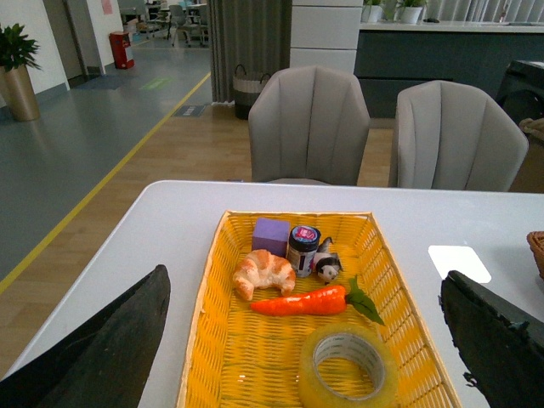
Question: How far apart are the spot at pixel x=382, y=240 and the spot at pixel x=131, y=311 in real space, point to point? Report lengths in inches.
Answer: 20.9 inches

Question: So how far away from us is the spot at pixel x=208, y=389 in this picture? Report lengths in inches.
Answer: 14.8 inches

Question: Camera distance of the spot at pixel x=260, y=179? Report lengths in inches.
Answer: 51.3 inches

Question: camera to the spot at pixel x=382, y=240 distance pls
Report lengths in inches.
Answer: 22.1 inches

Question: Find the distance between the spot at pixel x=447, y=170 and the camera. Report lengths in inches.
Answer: 45.4 inches

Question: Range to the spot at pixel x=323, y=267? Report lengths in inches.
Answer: 21.4 inches

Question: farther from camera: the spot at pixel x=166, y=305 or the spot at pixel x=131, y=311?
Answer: the spot at pixel x=166, y=305

